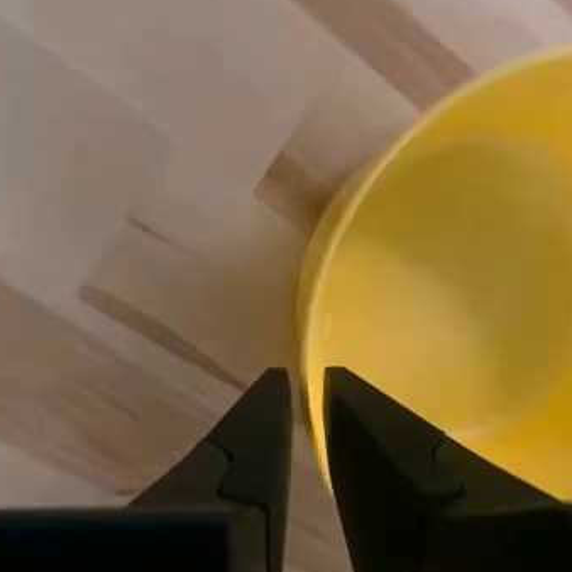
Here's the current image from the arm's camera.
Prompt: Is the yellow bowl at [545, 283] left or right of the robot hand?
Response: right

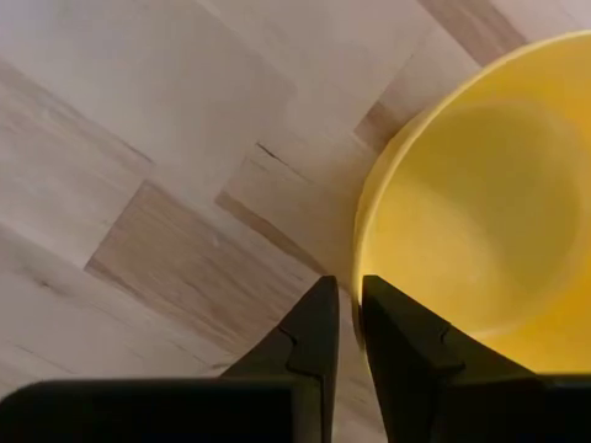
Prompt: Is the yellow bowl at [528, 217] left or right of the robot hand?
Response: right

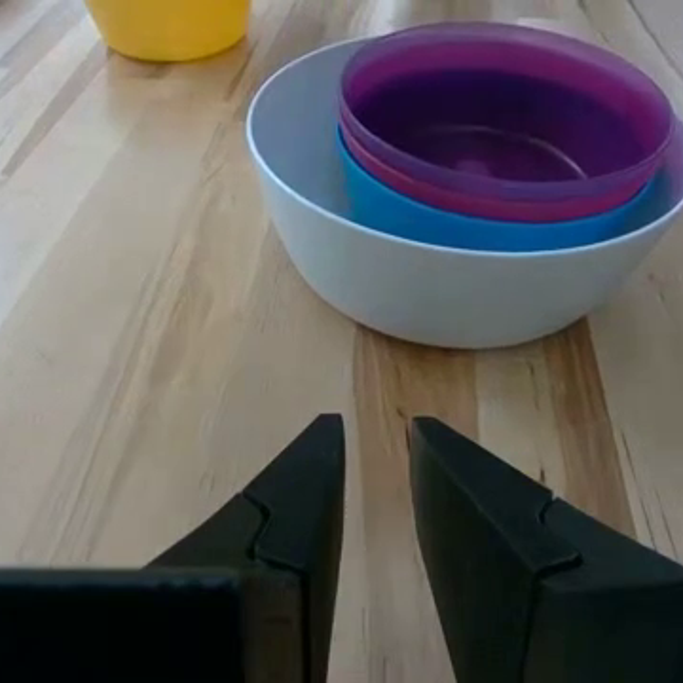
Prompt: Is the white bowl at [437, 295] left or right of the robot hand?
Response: right

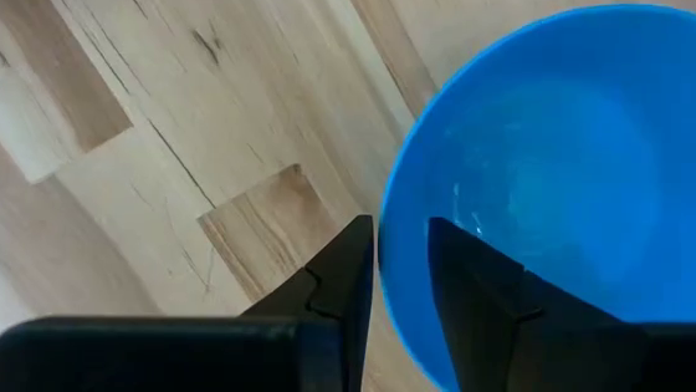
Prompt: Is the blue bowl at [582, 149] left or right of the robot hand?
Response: right

